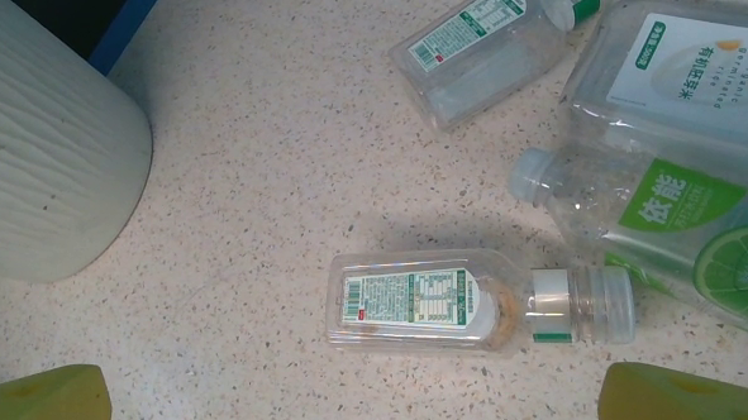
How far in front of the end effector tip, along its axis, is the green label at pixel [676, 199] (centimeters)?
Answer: The green label at pixel [676, 199] is 14.5cm ahead.
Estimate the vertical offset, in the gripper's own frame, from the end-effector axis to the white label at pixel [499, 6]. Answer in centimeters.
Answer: The gripper should go 4.7cm up.
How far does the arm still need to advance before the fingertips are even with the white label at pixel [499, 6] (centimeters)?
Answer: The white label at pixel [499, 6] is 26.9cm ahead.
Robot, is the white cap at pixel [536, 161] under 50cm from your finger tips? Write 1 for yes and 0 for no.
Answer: 1
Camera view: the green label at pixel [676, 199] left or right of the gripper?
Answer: Looks like right.
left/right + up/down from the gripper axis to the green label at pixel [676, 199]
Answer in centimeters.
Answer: Move 15.7cm right and 3.0cm down.
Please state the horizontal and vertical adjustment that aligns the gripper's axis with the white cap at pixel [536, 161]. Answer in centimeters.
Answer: It's 10.8cm right and 3.2cm down.
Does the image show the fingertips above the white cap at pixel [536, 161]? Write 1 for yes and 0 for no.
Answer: 0.
